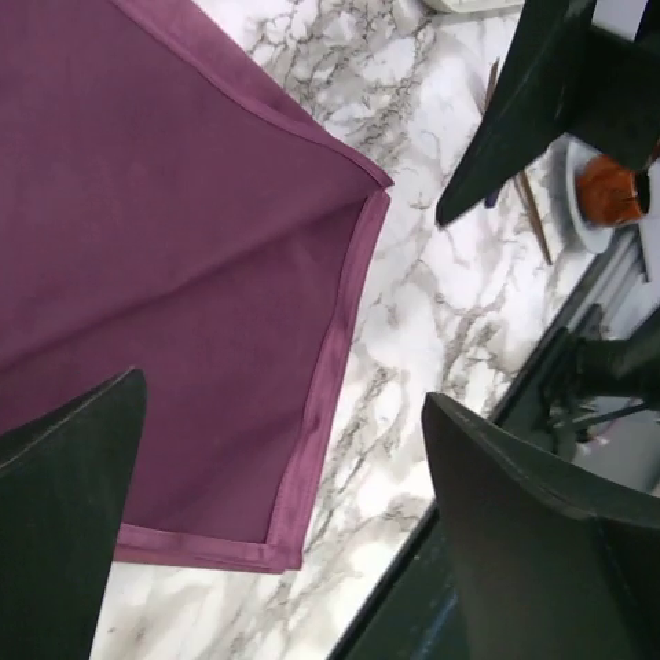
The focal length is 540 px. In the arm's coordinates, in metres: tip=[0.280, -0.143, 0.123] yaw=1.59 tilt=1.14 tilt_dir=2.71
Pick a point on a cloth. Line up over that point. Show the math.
Cloth: pixel (99, 198)
Where the gripper would land: (115, 397)
Error right in the image ≈ -0.010 m
Error up in the image ≈ 0.081 m
Image right, in the arm's axes = (cos(yaw), sin(yaw)) = (cos(1.59), sin(1.59)) = (-0.019, 1.000)
Image up, in the arm's axes = (-sin(yaw), cos(yaw)) = (-1.000, -0.019)
Move = error right × image right + error up × image up = -0.010 × (-0.019, 1.000) + 0.081 × (-1.000, -0.019) = (-0.081, -0.012) m
New position = tip + move = (0.280, -0.143) + (-0.081, -0.012) = (0.199, -0.155) m
Distance to move = √((-0.081)² + (-0.012)²) = 0.082 m
Lined up already (within 0.02 m)? 0.082 ≥ 0.02, so no
